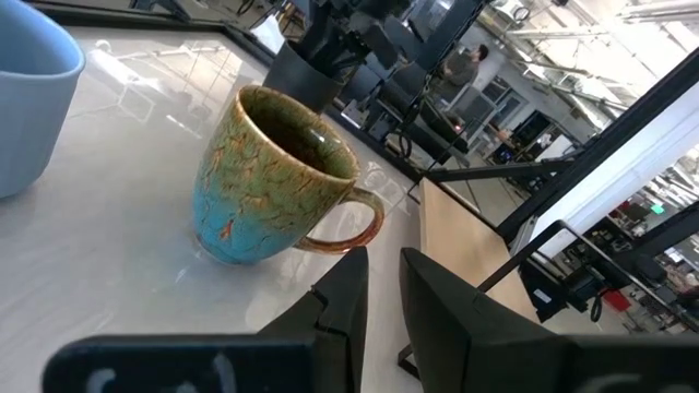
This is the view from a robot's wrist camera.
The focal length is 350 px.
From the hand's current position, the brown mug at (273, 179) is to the left.
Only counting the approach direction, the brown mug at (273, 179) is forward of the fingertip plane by 11.1cm.
